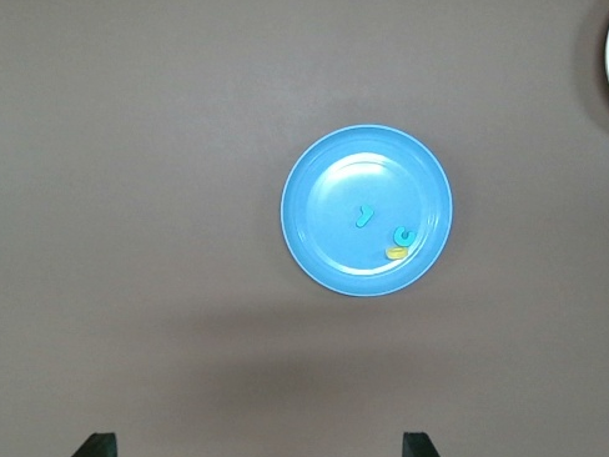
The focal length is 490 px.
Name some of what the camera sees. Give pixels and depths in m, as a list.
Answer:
- blue plate [326, 192]: 0.577 m

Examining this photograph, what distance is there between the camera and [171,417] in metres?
0.598

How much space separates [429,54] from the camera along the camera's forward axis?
1.881 ft

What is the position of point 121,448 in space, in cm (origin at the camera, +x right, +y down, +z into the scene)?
(-23.7, 28.5, 59.9)

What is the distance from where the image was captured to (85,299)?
588mm

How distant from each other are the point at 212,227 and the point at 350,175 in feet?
0.576

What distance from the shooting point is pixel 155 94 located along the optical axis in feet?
1.882

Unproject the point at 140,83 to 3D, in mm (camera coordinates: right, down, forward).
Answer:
(-193, -170, 573)

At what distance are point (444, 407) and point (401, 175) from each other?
296 millimetres

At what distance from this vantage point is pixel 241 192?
1.910 feet

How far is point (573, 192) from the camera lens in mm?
586

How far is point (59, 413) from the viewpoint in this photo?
0.596 m

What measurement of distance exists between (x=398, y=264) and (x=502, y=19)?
30.3cm

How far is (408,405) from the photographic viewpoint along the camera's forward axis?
60.0cm

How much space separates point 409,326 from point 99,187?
41.5cm
